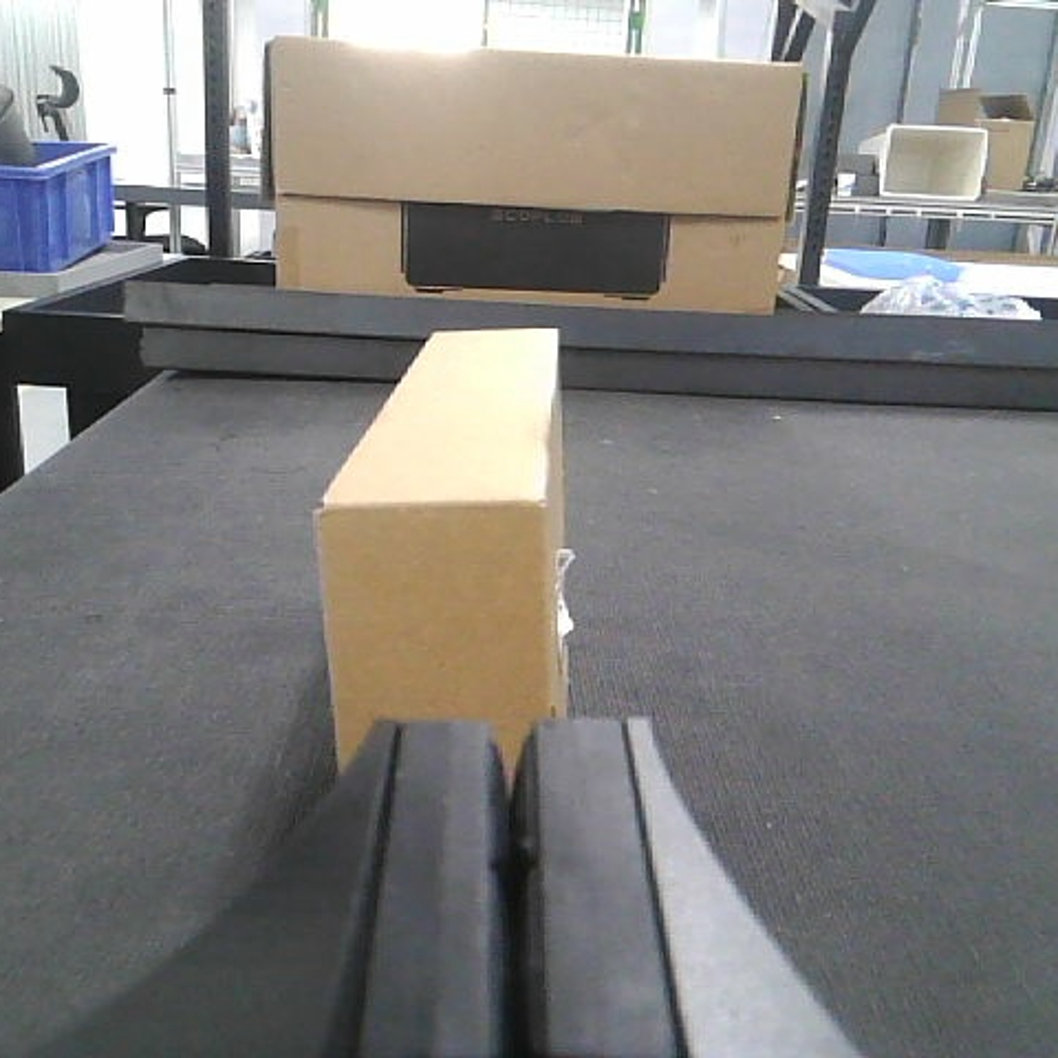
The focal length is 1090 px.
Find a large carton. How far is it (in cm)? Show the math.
Pixel: (474, 175)
Opposite edges: (272, 162), (789, 190)
Size in pixels = sqrt((789 - 272)^2 + (190 - 162)^2) = 518 px
True size ≈ 46.7 cm
Distance = focal length * true size / size in pixels = 1090 * 46.7 / 518 = 98.3 cm
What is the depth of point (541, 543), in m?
0.253
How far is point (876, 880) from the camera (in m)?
0.370
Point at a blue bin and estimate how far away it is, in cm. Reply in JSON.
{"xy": [9, 219], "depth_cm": 157.5}
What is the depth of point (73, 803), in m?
0.390
